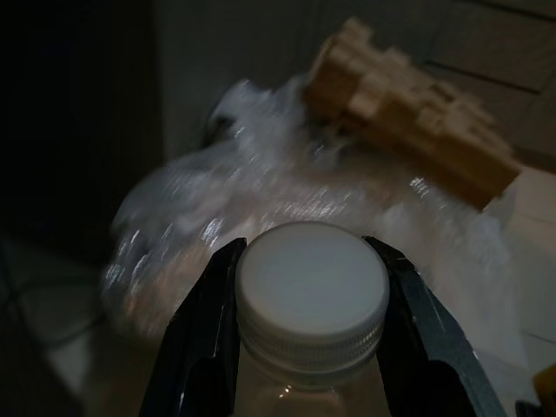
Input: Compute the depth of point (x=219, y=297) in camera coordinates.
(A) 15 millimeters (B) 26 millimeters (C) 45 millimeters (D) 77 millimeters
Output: D
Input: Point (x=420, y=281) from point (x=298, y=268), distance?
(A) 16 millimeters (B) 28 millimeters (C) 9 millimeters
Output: B
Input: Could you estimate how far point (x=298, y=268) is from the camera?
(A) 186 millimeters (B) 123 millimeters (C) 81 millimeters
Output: C
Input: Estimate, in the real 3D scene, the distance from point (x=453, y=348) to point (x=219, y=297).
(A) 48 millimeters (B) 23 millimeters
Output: A
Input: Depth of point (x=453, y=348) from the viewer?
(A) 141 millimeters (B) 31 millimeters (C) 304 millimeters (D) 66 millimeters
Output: D
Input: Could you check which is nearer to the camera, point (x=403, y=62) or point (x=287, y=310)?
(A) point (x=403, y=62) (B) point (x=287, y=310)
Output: B
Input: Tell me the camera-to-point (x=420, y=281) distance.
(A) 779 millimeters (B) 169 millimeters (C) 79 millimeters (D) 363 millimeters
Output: C
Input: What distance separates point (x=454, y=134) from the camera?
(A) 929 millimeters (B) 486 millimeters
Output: B
